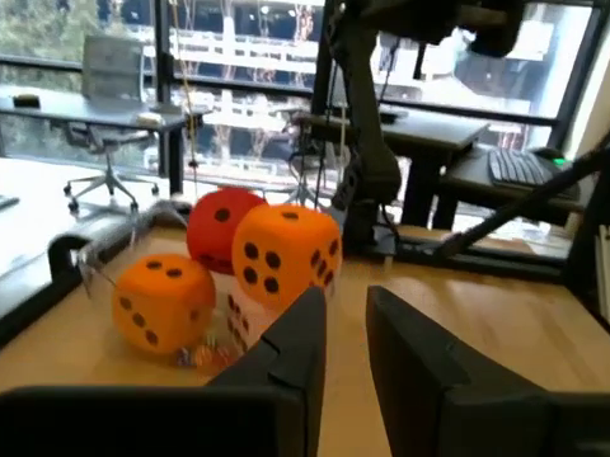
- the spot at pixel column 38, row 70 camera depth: 3.33 m
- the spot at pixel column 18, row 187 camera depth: 3.19 m
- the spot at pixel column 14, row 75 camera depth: 3.36 m
